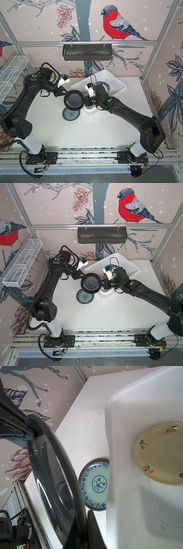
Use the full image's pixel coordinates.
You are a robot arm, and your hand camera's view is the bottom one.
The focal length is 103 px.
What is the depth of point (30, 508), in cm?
48.8
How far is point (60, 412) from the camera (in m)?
0.65
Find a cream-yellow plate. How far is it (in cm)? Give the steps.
Position in the image: (174, 453)
Edges: (175, 422), (175, 485)
Size in the image = 485 - 422 = 63 px
True size ≈ 14.8 cm
Distance = focal length × true size / size in the image = 103 × 14.8 / 63 = 24.2 cm
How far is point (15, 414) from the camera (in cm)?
12.2
